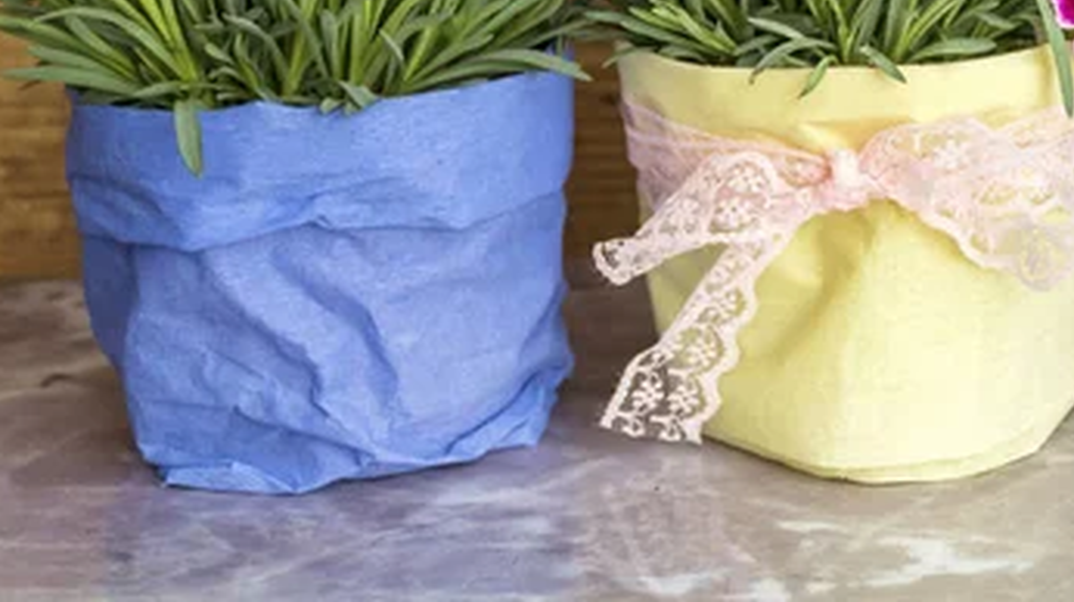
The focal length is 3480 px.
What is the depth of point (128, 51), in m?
0.822
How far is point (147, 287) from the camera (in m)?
0.823
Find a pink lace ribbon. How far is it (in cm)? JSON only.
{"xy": [796, 187], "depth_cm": 82.2}
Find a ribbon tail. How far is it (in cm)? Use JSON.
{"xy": [693, 352], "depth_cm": 84.1}
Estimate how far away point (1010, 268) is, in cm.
82.7
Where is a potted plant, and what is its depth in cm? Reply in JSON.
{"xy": [848, 51], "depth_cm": 82.3}
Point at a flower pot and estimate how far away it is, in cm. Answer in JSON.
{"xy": [879, 262], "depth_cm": 82.5}
